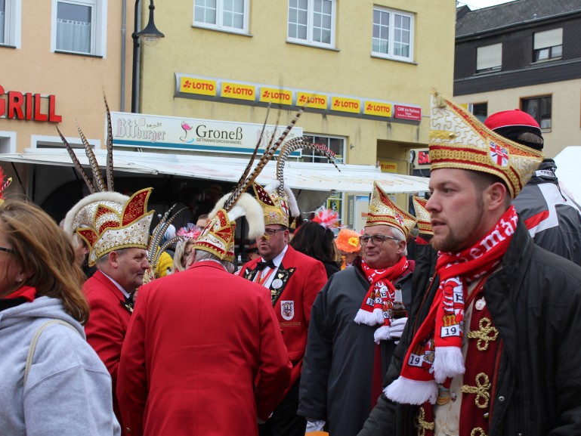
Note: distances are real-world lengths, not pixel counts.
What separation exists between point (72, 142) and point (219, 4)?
15.2ft

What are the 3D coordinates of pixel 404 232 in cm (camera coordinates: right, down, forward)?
(80, 10, 572)

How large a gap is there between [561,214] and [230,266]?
6.36ft

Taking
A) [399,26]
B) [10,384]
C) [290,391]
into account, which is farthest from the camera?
[399,26]

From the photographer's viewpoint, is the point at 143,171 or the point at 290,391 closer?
the point at 290,391

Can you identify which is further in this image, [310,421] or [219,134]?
[219,134]

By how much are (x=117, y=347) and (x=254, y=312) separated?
843 mm

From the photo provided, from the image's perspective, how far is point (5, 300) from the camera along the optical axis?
2.73 metres

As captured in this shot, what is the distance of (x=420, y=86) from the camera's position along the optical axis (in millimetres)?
21111

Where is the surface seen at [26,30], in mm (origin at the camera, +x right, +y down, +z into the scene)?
(-4953, -3520, 15248)

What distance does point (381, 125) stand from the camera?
2047 cm

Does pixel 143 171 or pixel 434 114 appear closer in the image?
pixel 434 114

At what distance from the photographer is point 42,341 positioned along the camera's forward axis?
104 inches

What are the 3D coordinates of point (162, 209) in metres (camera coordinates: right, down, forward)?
(-2.01, -0.13, 12.77)

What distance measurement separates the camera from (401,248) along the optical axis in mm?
5602

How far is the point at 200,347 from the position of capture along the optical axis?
4.36 metres

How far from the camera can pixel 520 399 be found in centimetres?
263

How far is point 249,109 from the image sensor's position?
18.1 meters

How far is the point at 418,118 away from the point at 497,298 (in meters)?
18.8

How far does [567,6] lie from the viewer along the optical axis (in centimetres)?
3666

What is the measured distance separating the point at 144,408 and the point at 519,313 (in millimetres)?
2601

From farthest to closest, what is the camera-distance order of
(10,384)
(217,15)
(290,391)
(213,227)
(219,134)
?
(217,15), (219,134), (290,391), (213,227), (10,384)

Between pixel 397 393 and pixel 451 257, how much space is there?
0.54 m
